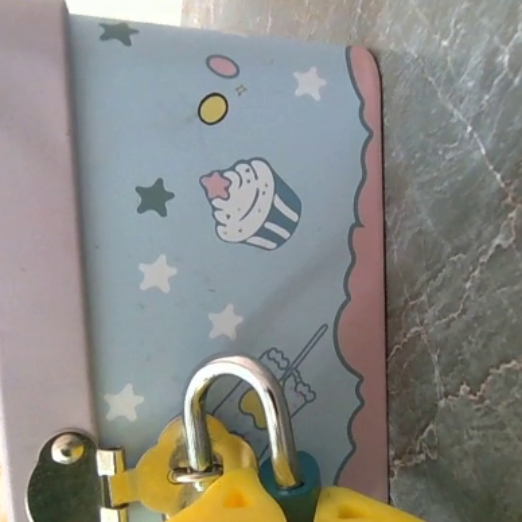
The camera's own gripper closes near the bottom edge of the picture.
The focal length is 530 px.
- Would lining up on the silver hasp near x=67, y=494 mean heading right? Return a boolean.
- false
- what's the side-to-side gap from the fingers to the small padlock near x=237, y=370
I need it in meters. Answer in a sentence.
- For the fingers to line up with the small padlock near x=237, y=370, the hand should shift 0.014m left.
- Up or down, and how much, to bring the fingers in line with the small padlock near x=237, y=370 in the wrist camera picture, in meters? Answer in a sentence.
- The gripper-frame vertical offset from the gripper line to the small padlock near x=237, y=370 comes out to 0.023m up.
